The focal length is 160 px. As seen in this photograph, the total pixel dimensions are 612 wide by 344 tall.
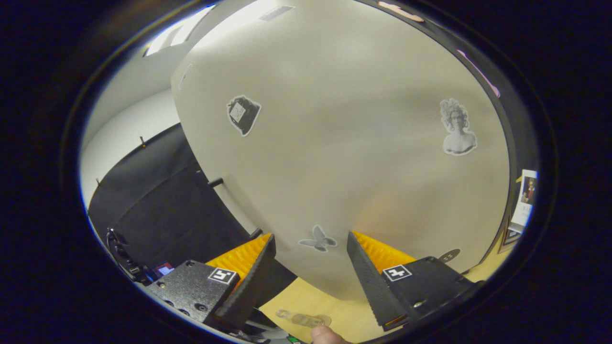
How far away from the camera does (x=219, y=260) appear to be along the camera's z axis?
8.2cm

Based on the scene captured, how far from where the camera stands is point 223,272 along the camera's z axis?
6.4 cm

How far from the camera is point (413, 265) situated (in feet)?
0.208
